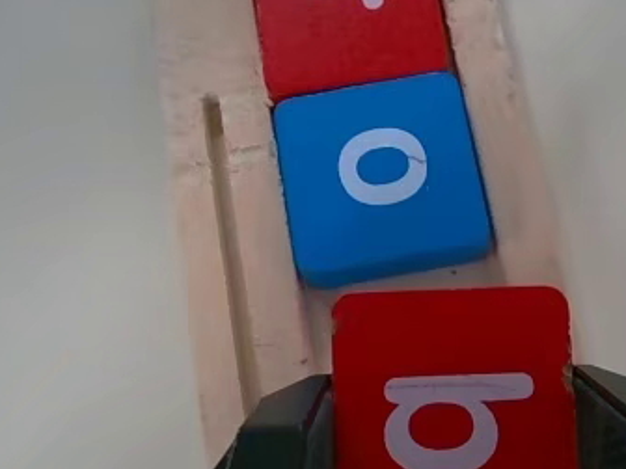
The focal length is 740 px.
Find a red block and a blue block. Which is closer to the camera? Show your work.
Red block: at (449, 380), depth: about 9.7 cm
Blue block: at (382, 187), depth: about 12.1 cm
Depths: 9.7 < 12.1
Closer: red block
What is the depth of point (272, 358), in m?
0.120
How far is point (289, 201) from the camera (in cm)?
12.2
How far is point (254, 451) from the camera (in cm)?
7.4
